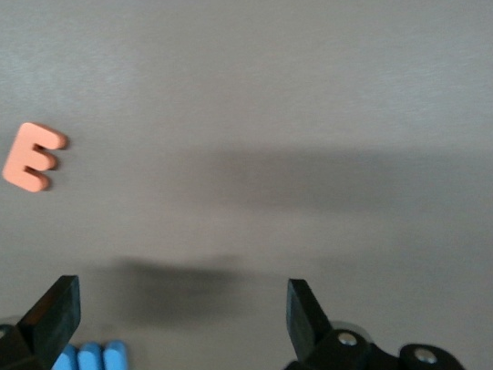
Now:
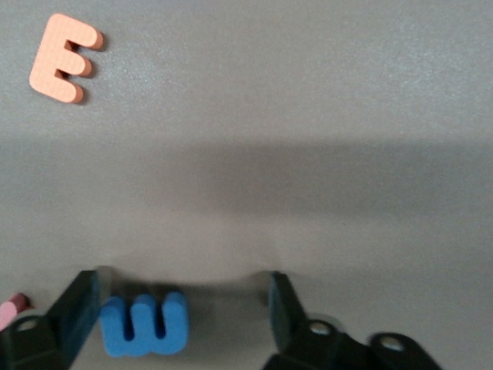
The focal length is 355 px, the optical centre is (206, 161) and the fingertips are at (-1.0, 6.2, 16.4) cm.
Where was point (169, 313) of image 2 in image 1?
[109, 359]
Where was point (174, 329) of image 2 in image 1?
out of view
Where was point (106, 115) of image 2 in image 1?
[66, 198]
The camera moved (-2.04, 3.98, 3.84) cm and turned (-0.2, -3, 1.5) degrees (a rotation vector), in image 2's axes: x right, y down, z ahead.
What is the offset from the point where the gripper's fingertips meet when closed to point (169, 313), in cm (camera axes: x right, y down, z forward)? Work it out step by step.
In image 1: (109, 359)
Lens distortion: small
With the camera's turn undone = (109, 359) rotated by (0.2, 3, -1.5) degrees = (134, 357)
Disparity in y = 357 - 313 = 44 px
Pixels from centre = 357 - 161 = 196 px
Depth = (focal length * move down - pixels from centre * move ahead) / disparity = (355 * 3.98 - 196 * 3.84) / 44 = (1412.9 - 752.64) / 44 = 660.26 / 44 = 15.0 cm
Right of the camera = (x - centre x) * depth / focal length = (169 - 206) * 15.0 / 355 = -1.6 cm
Down from the camera = (y - centre y) * depth / focal length = (313 - 161) * 15.0 / 355 = 6.4 cm
Offset = (right, down, depth) - fingertips = (-1.6, 6.4, 15.0) - (-1.0, 6.2, 16.4) = (-0.6, 0.2, -1.4) cm
If I closed now, would that point be between the fingertips? yes
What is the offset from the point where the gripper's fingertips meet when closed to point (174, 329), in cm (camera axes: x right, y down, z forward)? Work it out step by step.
In image 1: out of view, so can't triangulate
Depth by eye: about 14.5 cm
Right of the camera = (x - centre x) * depth / focal length = (174 - 206) * 14.5 / 355 = -1.3 cm
Down from the camera = (y - centre y) * depth / focal length = (329 - 161) * 14.5 / 355 = 6.9 cm
Offset = (right, down, depth) - fingertips = (-1.3, 6.9, 14.5) - (-1.0, 6.2, 16.4) = (-0.3, 0.7, -1.9) cm
If I closed now, would that point be between the fingertips? yes
